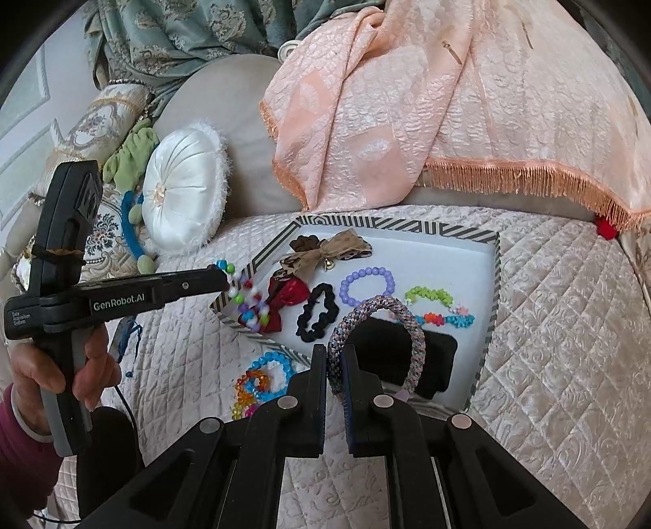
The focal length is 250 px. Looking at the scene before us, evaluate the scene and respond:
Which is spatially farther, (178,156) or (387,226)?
(178,156)

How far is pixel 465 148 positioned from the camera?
0.30 meters

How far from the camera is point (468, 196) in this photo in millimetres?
363

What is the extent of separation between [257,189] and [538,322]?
2.157ft

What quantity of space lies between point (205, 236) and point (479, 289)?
23.11 inches

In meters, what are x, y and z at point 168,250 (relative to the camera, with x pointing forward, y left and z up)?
(0.602, 0.450, 0.109)

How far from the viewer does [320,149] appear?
0.42 metres

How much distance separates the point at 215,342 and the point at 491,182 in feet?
1.58

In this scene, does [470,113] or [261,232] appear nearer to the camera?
[470,113]

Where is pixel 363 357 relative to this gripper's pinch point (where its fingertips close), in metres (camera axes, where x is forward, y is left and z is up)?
(0.078, -0.029, -0.022)

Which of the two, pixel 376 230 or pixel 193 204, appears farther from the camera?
pixel 193 204

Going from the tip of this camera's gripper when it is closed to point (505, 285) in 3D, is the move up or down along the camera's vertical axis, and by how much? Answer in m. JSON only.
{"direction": "up", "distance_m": 0.040}

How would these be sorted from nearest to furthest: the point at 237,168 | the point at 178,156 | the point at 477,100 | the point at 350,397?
the point at 350,397, the point at 477,100, the point at 178,156, the point at 237,168

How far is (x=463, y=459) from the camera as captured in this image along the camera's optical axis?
49mm

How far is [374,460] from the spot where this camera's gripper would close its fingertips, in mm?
114

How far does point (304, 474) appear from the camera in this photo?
169mm

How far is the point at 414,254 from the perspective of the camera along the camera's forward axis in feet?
1.06

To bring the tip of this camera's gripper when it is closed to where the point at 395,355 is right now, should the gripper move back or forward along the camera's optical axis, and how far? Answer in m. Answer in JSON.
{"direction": "forward", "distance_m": 0.067}

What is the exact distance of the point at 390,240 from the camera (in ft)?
1.18

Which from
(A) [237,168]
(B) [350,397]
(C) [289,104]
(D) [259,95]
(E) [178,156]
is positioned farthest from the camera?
(A) [237,168]

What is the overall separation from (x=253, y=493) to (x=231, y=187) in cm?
72.4

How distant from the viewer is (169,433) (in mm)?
227

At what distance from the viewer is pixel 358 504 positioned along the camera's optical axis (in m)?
0.14

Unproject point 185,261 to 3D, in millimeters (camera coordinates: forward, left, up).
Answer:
(568, 364, 70)

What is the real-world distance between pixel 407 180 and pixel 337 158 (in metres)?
0.14

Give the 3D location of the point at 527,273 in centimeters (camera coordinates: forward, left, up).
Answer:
(24.0, -24.7, 2.0)

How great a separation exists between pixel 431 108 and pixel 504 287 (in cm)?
27.6
